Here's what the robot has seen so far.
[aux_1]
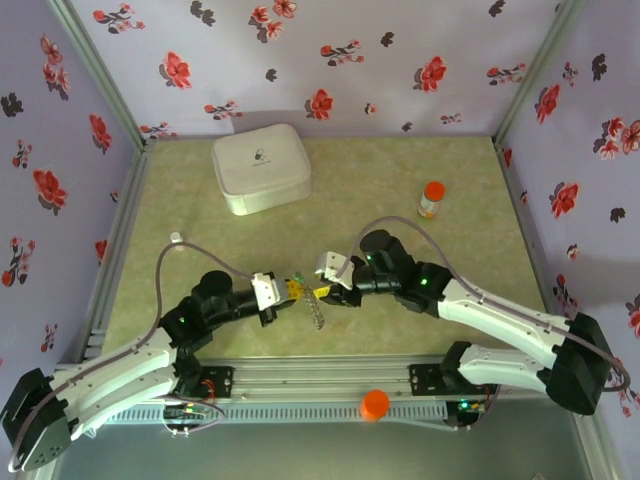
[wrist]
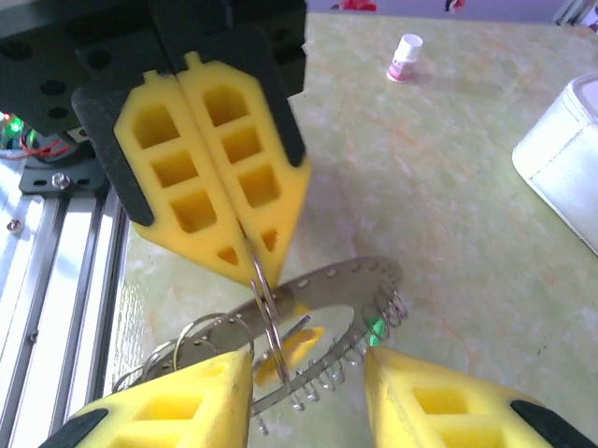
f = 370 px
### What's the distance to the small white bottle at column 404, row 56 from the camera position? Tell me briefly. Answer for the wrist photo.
Approximately 43.6 centimeters.

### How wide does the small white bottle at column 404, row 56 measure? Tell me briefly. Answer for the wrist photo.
About 3.0 centimeters.

